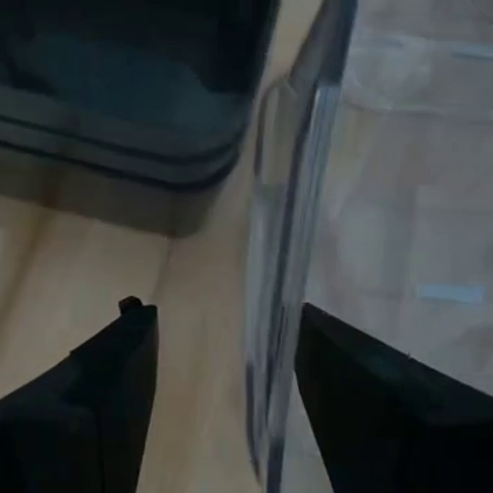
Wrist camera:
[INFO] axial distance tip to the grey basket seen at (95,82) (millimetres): 215
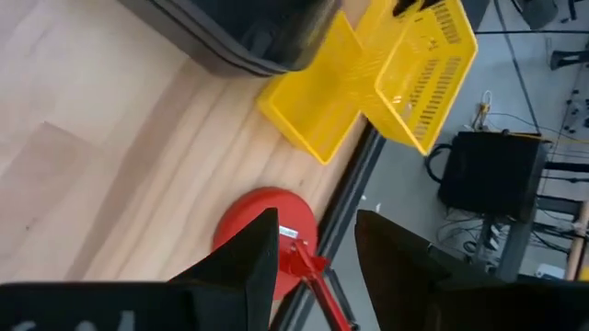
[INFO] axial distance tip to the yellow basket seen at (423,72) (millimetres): 302
